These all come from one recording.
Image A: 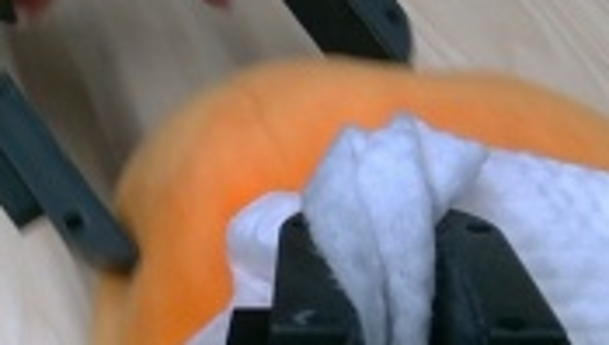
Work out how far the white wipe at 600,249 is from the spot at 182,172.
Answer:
about 59 mm
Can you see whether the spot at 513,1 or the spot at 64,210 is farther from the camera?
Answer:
the spot at 513,1
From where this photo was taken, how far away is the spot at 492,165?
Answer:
about 112 mm
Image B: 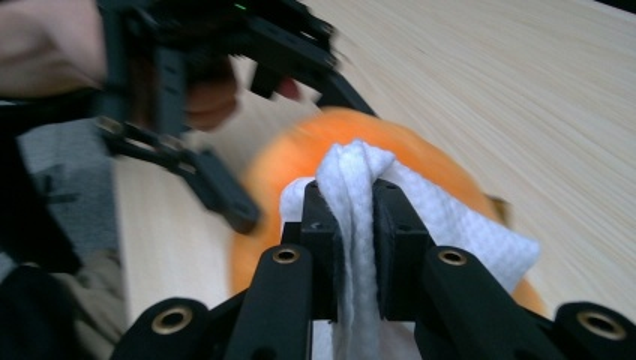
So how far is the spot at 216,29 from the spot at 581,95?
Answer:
about 328 mm
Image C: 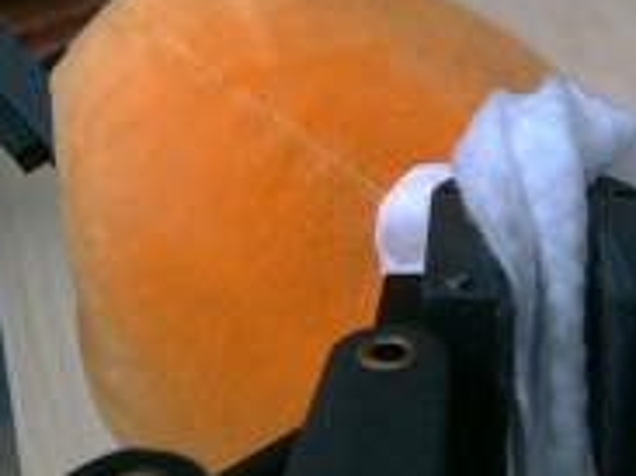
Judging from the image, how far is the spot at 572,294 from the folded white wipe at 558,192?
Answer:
about 12 mm
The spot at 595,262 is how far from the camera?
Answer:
about 81 mm
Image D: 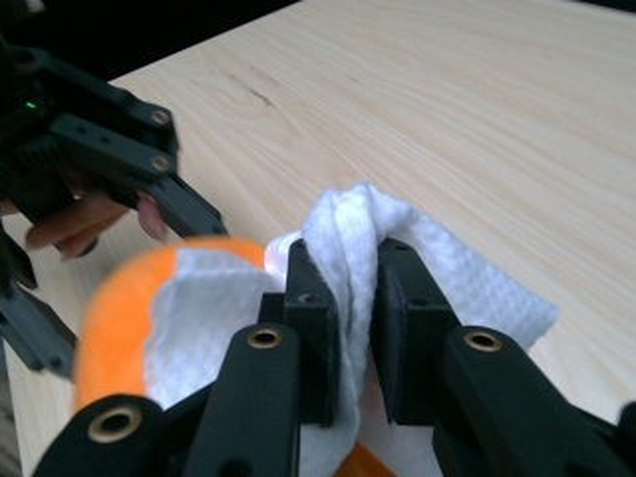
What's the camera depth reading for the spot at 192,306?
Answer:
about 97 mm
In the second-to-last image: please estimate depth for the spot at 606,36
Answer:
about 273 mm
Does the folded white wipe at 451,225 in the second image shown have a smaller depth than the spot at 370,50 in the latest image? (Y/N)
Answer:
Y
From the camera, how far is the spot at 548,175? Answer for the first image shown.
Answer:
about 110 mm
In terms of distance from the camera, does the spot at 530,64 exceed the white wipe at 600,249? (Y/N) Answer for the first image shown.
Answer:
Y
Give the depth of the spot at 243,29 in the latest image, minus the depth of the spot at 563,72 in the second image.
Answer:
226 mm
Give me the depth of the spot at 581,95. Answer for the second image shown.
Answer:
about 302 mm
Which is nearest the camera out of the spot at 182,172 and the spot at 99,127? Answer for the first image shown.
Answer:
the spot at 182,172
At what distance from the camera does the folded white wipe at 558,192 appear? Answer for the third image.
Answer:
about 83 mm
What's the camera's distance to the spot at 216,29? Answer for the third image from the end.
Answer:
about 157 mm
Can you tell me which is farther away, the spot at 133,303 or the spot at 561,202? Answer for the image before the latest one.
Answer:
the spot at 133,303
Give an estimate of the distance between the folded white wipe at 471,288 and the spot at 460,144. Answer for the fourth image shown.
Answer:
about 243 mm
